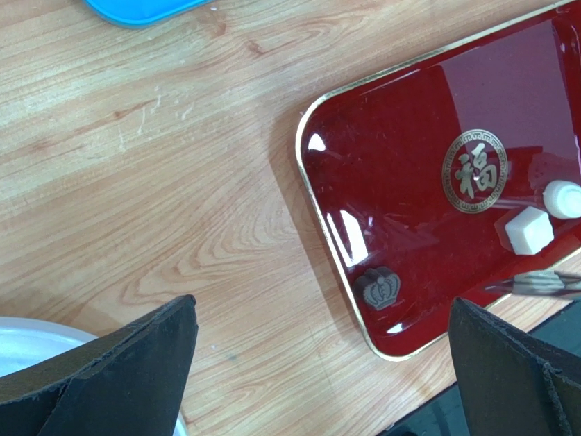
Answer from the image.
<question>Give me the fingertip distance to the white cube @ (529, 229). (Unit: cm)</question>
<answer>About 21.5cm.</answer>
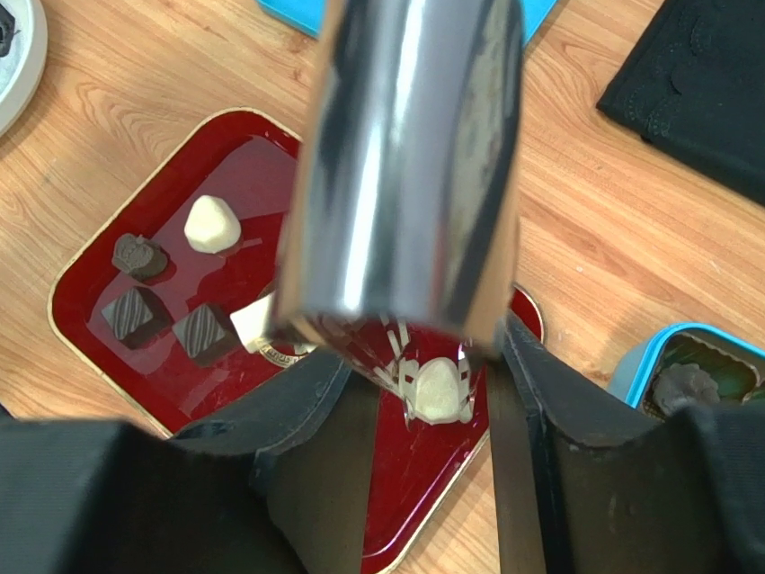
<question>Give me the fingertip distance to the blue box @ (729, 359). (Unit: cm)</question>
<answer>About 17.4cm.</answer>
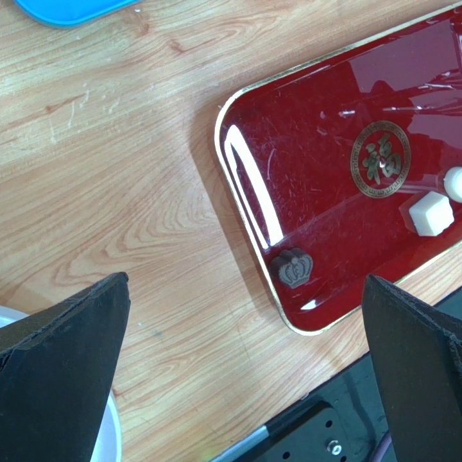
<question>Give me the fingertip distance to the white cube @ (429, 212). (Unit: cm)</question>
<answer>About 21.1cm.</answer>
